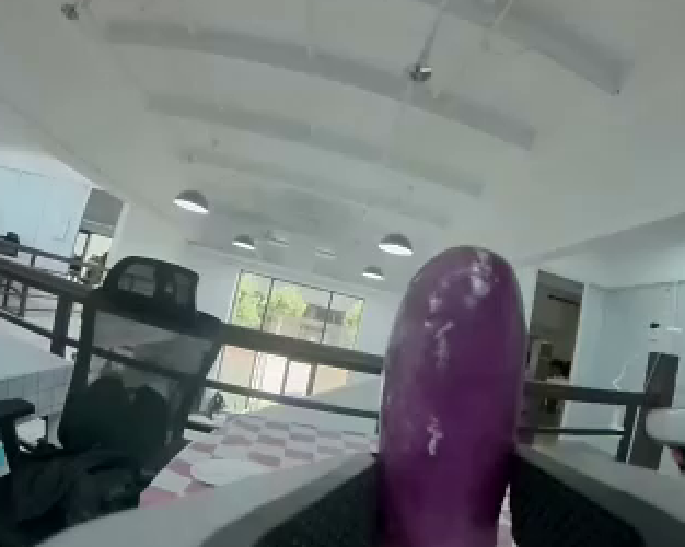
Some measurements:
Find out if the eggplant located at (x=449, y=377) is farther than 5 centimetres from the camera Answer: Yes
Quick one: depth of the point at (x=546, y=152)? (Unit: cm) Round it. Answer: 330 centimetres
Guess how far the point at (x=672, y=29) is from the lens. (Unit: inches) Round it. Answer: 54 inches
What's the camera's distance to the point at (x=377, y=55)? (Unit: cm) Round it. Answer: 317 centimetres
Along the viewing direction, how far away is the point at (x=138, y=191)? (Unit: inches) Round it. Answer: 220 inches
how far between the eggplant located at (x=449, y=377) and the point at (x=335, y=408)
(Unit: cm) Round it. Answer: 129 centimetres
